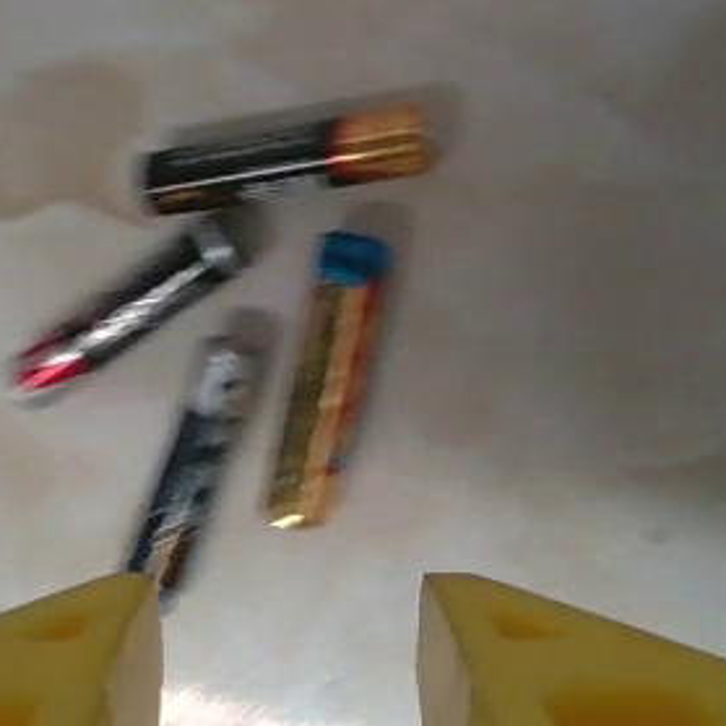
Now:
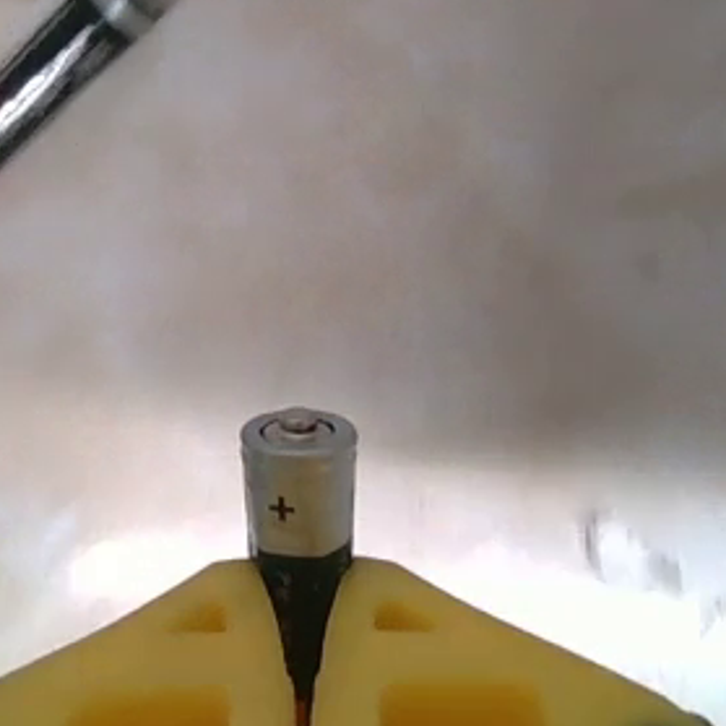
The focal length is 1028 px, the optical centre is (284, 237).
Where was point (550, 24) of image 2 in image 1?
[587, 312]
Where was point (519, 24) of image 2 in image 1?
[560, 308]
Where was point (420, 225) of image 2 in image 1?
[458, 468]
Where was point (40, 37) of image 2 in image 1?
[148, 267]
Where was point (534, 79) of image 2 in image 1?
[569, 356]
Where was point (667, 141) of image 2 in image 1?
[681, 426]
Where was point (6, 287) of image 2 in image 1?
[91, 470]
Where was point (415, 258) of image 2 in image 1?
[451, 498]
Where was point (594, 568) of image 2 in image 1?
out of view
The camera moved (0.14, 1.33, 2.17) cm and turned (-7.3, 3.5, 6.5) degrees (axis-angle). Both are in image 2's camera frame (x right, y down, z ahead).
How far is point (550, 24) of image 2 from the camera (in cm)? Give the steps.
Match in image 1: (587, 312)
Lens distortion: small
Corrected for the turn = (587, 312) rotated by (7.3, -3.5, -6.5) degrees = (519, 150)
Disparity in y = 150 − 24 = 126 px
Pixels from centre = 150 − 237 = -87 px
Depth = (focal length × move down − pixels from centre × move ahead) / disparity = (1028 × 1.33 − (-87) × 2.17) / 126 = (1367.24 − (-188.79)) / 126 = 1556.03 / 126 = 12.3 cm
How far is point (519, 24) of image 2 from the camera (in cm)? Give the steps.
Match in image 1: (560, 308)
Lens distortion: small
Corrected for the turn = (560, 308) rotated by (7.3, -3.5, -6.5) degrees = (493, 149)
Disparity in y = 149 − 24 = 125 px
Pixels from centre = 149 − 237 = -88 px
Depth = (focal length × move down − pixels from centre × move ahead) / disparity = (1028 × 1.33 − (-88) × 2.17) / 125 = (1367.24 − (-190.96)) / 125 = 1558.2 / 125 = 12.5 cm
